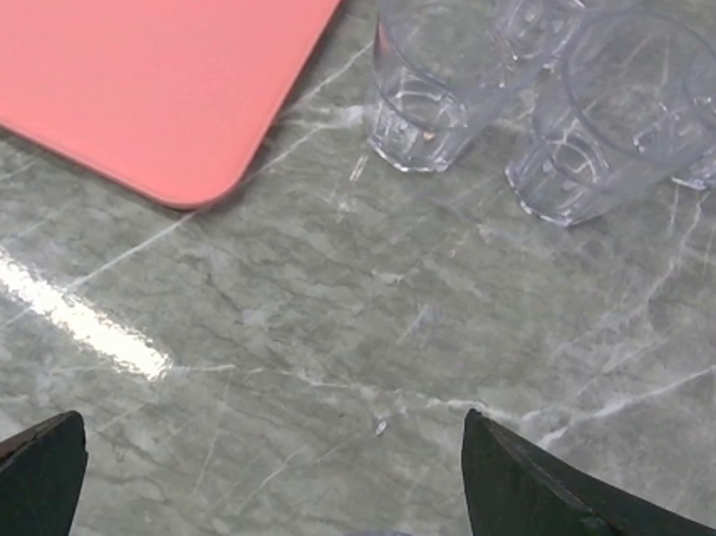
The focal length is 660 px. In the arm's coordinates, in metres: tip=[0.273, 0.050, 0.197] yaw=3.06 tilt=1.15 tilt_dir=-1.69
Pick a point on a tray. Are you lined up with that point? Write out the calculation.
Tray: at (148, 66)
Where the gripper would land if lowered vertically: (254, 485)
Error right in the image ≈ -0.068 m
Error up in the image ≈ 0.238 m
Image right, in the arm's axes = (cos(yaw), sin(yaw)) = (cos(3.06), sin(3.06)) = (-0.997, 0.082)
Image up, in the arm's axes = (-sin(yaw), cos(yaw)) = (-0.082, -0.997)
Move = error right * image right + error up * image up = -0.068 * (-0.997, 0.082) + 0.238 * (-0.082, -0.997) = (0.048, -0.243) m
New position = tip + move = (0.273, 0.050) + (0.048, -0.243) = (0.321, -0.193) m
Length of the move = sqrt(0.048^2 + (-0.243)^2) = 0.248 m
Lined up (within 0.02 m)? 0.248 >= 0.02, so no
